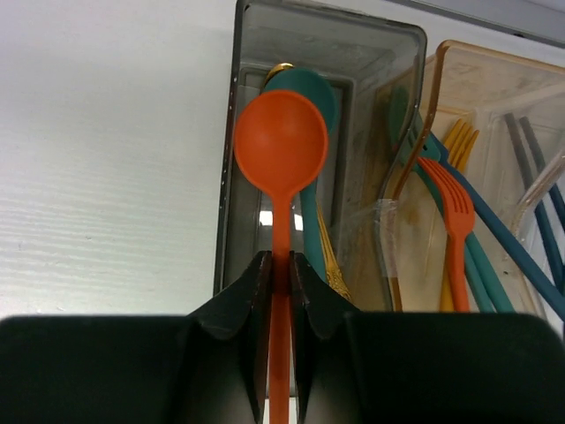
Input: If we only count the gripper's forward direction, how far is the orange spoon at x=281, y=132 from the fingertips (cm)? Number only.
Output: 2.9
